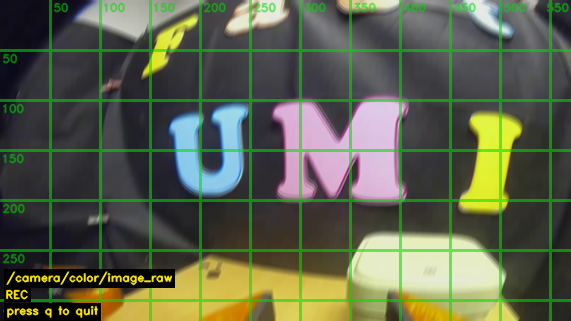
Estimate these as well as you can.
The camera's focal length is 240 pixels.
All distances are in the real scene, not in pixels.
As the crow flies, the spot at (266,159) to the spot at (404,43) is 539 mm.
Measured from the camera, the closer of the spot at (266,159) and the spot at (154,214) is the spot at (266,159).
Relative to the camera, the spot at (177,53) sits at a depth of 728 mm.
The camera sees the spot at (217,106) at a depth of 678 mm.
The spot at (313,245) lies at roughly 658 mm from the camera.
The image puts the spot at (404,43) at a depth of 487 mm.
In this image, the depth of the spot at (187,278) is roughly 694 mm.
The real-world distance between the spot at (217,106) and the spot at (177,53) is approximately 374 mm.
